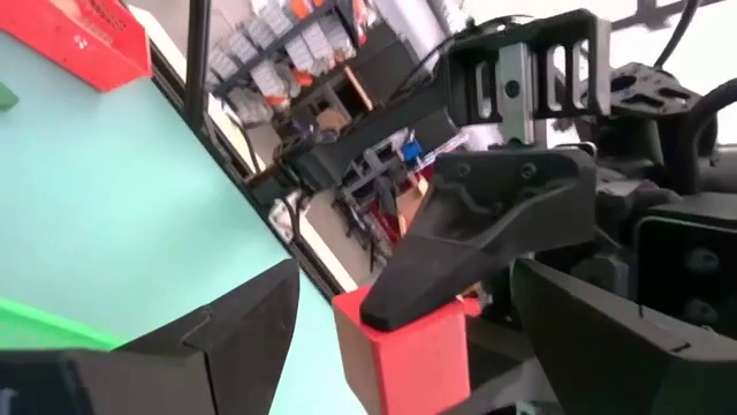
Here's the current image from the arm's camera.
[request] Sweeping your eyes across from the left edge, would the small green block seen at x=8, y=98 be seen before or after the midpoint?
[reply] before
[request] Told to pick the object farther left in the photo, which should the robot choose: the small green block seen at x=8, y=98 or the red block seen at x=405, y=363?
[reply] the small green block
